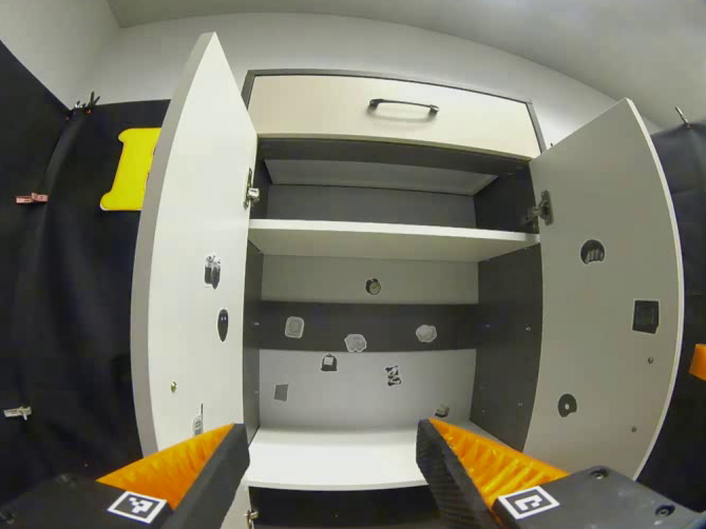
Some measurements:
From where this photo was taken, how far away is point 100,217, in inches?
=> 7.4 inches.
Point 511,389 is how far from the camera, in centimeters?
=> 13.8 centimeters.
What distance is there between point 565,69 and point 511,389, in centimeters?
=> 45.8 centimeters.
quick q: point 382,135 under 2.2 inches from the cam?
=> No.
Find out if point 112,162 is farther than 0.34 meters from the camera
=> No.
